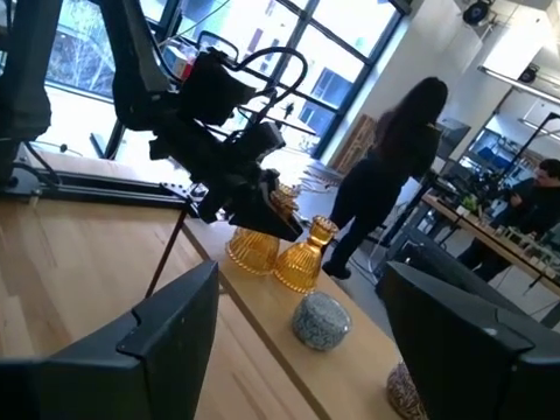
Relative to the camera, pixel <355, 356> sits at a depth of 43.9 cm.
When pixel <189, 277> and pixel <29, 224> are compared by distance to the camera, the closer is pixel <189, 277>.
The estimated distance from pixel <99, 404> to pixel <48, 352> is 46.0 cm.
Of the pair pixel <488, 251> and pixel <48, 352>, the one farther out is pixel <488, 251>.
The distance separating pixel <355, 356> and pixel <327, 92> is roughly 501.6 cm.
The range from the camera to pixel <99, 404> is 4.5 cm.
